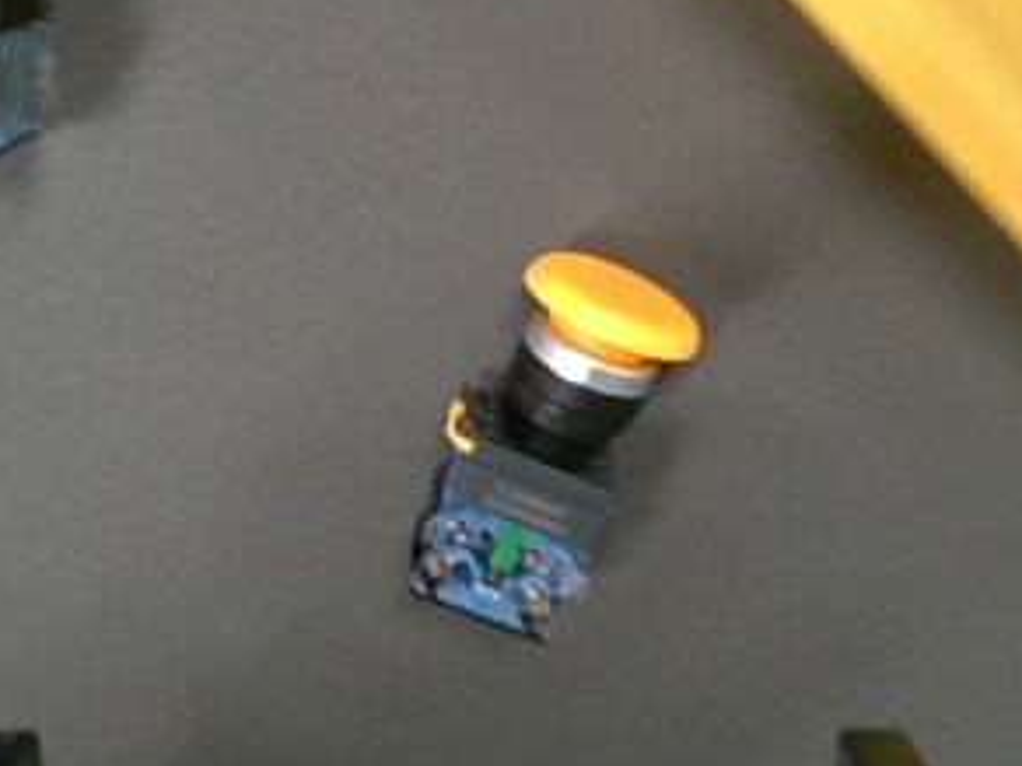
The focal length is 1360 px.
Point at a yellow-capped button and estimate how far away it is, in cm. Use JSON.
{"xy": [614, 313], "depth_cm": 27.3}
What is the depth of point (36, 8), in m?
0.279
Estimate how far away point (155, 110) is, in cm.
29.2
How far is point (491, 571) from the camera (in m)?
0.291
